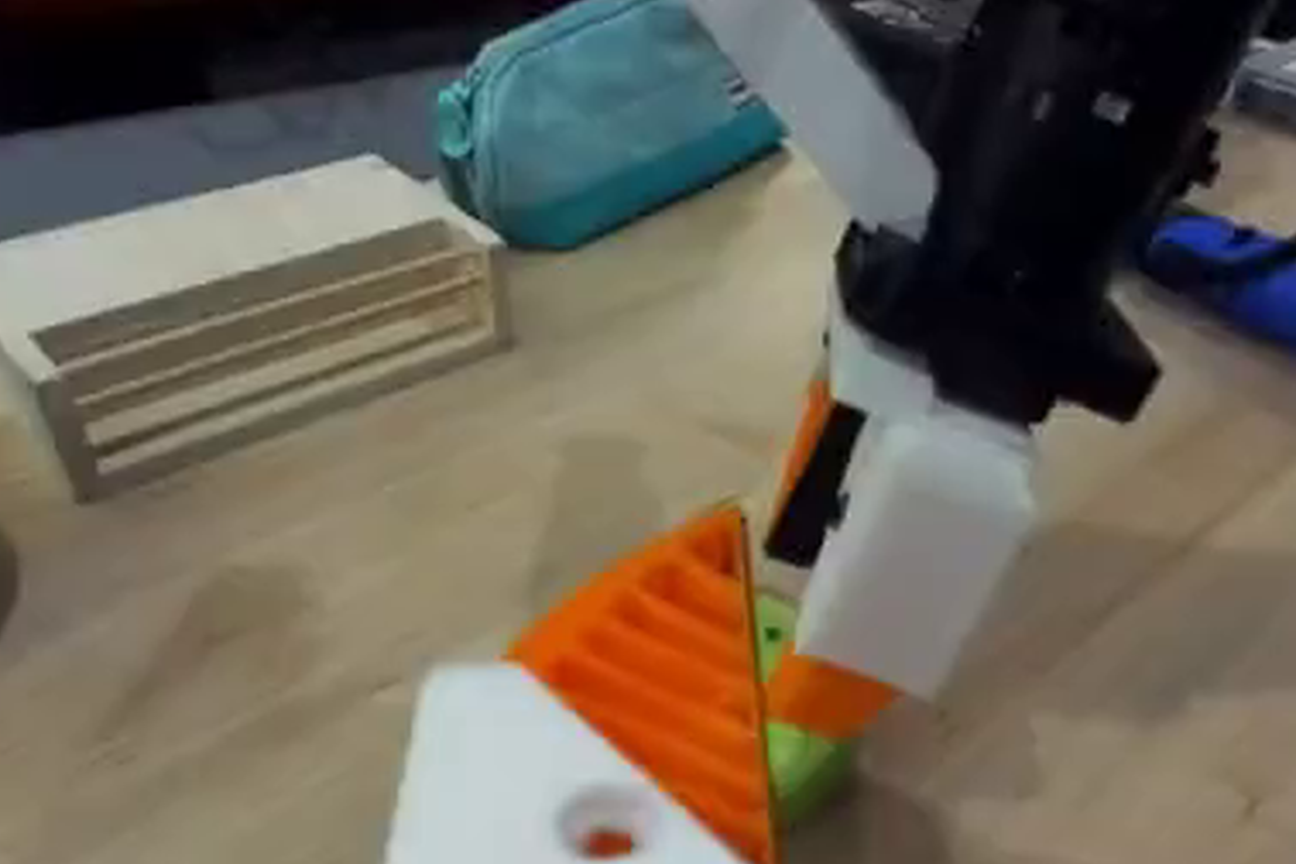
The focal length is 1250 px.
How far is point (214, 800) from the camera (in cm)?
35.0
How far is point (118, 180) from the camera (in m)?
1.253
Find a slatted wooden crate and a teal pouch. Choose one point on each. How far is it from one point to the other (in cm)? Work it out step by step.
Slatted wooden crate: at (190, 320), depth: about 47.7 cm
Teal pouch: at (601, 114), depth: about 62.7 cm
Gap across the image: about 18.5 cm
Depth gap = 62.7 - 47.7 = 15.0 cm
Straight-line distance = sqrt(gap across the image^2 + depth gap^2) = sqrt(18.5^2 + 15.0^2) = 23.8 cm
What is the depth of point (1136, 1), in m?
0.247
